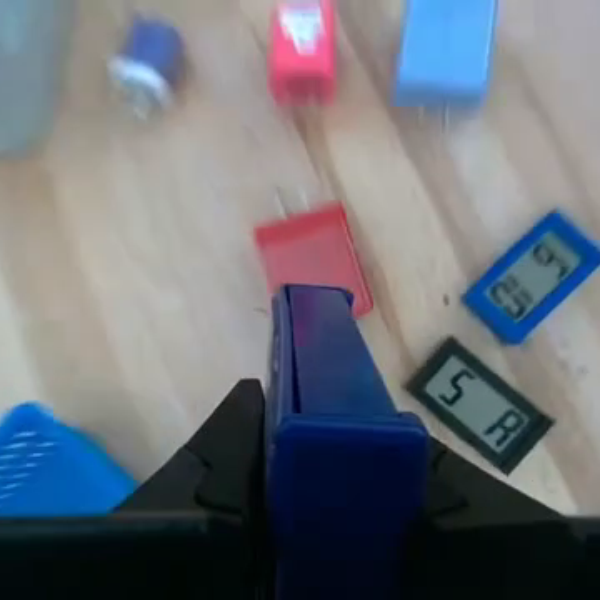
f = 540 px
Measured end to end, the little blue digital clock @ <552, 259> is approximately 0.064m.
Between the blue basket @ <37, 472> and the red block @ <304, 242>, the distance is 0.186m.
